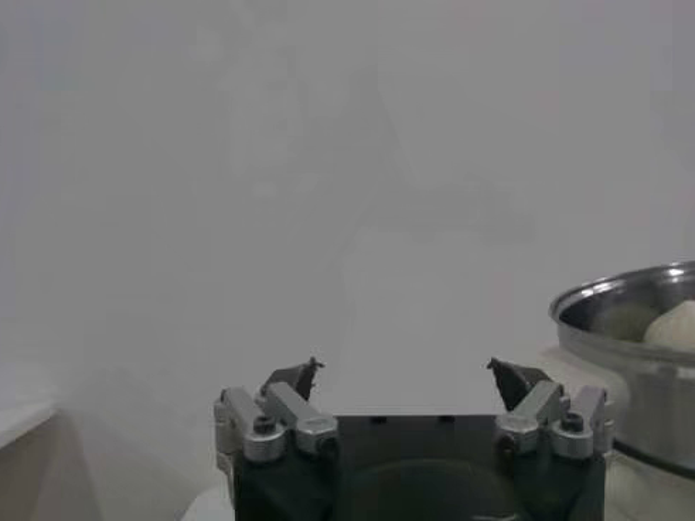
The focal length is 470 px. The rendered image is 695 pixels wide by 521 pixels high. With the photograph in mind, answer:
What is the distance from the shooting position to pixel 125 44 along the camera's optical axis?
1.979 ft

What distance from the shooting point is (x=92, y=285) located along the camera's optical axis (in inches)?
25.15

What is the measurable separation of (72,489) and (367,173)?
1.983 ft

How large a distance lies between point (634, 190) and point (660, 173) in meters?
0.04

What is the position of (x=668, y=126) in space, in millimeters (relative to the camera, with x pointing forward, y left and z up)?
(607, -443, 184)

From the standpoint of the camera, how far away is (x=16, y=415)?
626 millimetres

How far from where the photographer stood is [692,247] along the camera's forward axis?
63.1 cm

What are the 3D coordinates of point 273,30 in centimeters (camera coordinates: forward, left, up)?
(59.9, 9.3, 29.2)

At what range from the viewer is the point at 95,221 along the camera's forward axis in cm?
62.9

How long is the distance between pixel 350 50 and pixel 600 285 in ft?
1.37

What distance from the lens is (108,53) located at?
60.5 cm

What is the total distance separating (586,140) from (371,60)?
310 mm

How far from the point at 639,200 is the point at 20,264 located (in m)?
0.84

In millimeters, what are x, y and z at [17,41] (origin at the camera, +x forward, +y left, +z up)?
(603, 407, 271)

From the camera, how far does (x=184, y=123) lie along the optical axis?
0.61m

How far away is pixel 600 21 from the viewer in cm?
58.8

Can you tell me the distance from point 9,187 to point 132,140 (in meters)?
0.17

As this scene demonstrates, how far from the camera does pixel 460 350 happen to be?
0.65m
